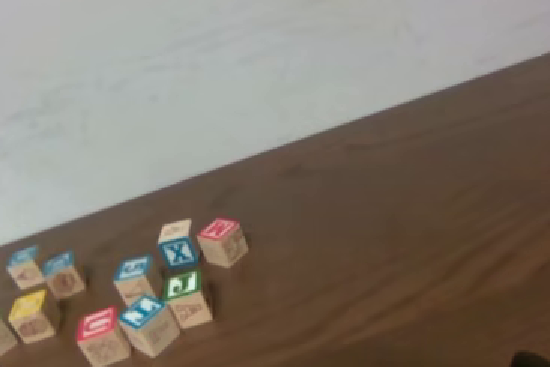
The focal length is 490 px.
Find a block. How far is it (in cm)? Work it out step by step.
Location: (148, 321)
Edges: (132, 304), (167, 346)
Size in the image = sqrt((167 - 132)**2 + (346 - 304)**2) = 55 px
Physical size ~ 4.1 cm
Depth = focal length * physical size / size in the image = 490 * 4.1 / 55 = 36.5 cm
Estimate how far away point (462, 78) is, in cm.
62.1
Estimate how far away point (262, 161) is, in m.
0.601
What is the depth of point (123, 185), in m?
0.616
